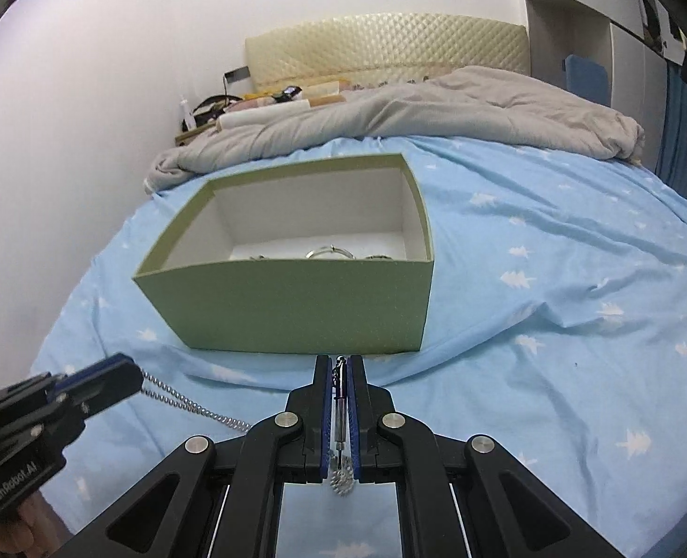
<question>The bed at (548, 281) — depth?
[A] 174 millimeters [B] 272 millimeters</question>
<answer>[B] 272 millimeters</answer>
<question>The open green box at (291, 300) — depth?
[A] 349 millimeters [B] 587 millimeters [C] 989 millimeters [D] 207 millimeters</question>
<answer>[D] 207 millimeters</answer>
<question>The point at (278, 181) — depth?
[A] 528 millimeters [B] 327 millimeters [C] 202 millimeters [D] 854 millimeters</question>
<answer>[B] 327 millimeters</answer>
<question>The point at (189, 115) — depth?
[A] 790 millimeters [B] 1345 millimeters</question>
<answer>[B] 1345 millimeters</answer>
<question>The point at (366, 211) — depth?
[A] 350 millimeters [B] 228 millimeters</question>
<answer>[A] 350 millimeters</answer>
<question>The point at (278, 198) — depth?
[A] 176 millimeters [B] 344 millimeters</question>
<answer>[B] 344 millimeters</answer>
